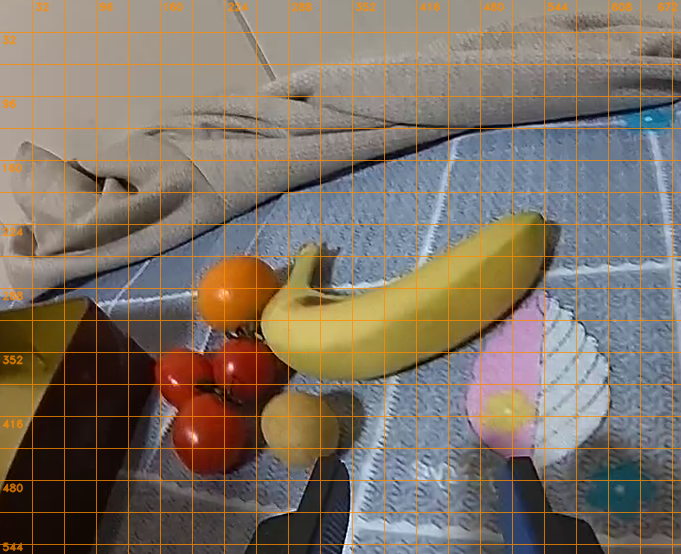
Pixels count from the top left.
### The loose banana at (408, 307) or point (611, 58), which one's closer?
the loose banana at (408, 307)

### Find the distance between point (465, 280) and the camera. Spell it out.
one hundred eighty-three millimetres

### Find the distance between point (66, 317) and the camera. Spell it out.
two hundred sixty-eight millimetres

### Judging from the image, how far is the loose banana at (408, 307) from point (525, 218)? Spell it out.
fifty-eight millimetres

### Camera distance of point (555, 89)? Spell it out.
two hundred forty-two millimetres

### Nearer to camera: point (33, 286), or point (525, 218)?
point (525, 218)

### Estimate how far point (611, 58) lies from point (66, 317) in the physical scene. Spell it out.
three hundred six millimetres

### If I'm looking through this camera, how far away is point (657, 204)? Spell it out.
one hundred ninety-nine millimetres

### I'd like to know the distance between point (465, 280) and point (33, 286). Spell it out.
three hundred fifty-four millimetres

